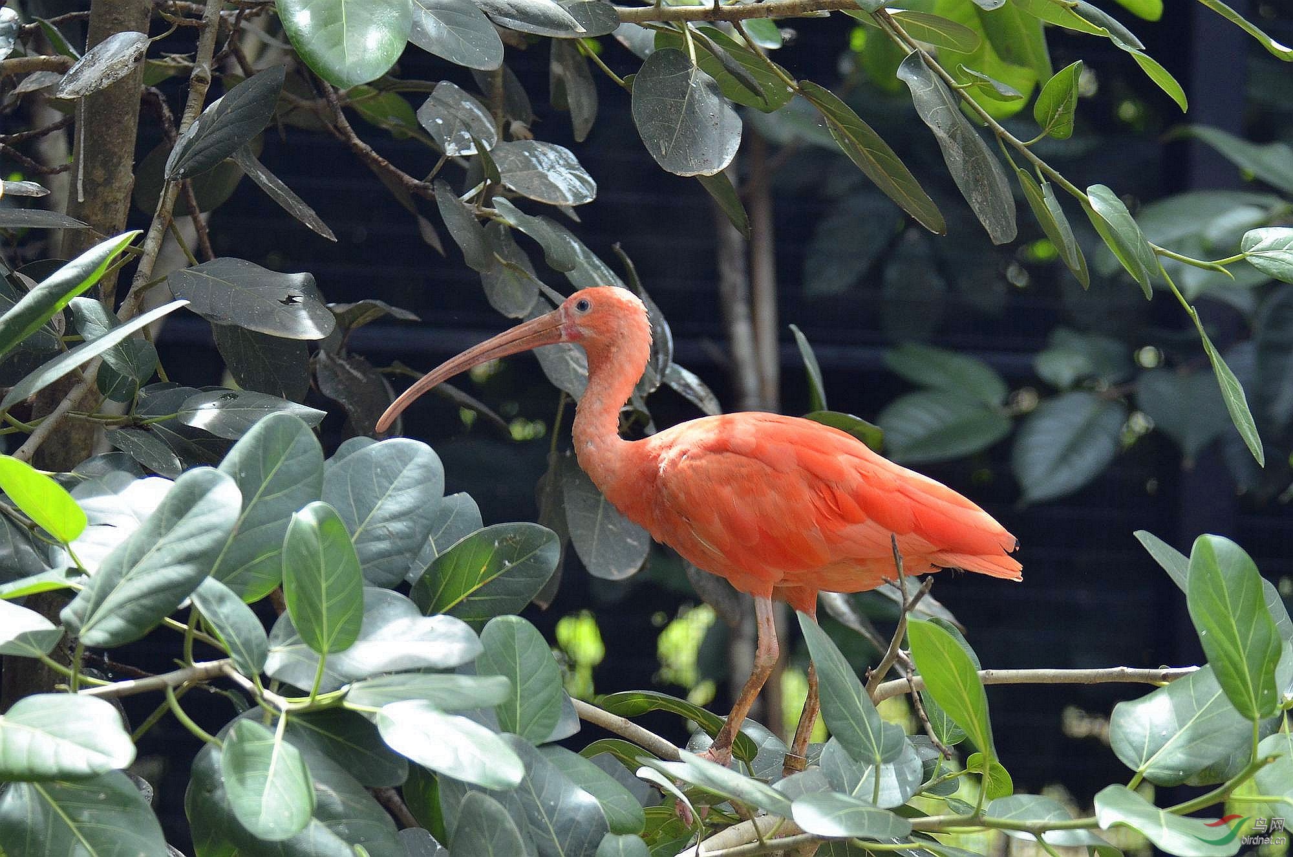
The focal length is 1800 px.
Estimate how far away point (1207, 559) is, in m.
1.133
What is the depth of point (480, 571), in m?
1.258
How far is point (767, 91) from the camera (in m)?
1.598
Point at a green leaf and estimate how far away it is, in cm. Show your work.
Pixel: (374, 643)
Edges: (265, 661), (474, 633)
Span in pixels = sqrt((474 - 265)^2 + (661 - 633)^2) = 211 px
True span ≈ 13.2 cm
Depth = focal length * true span / span in pixels = 1800 * 13.2 / 211 = 112.6 cm
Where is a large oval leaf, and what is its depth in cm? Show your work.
Pixel: (156, 562)
Edges: (83, 642), (231, 479)
Span in pixels = sqrt((231 - 83)^2 + (642 - 479)^2) = 220 px
True span ≈ 13.3 cm
Depth = focal length * true span / span in pixels = 1800 * 13.3 / 220 = 108.8 cm
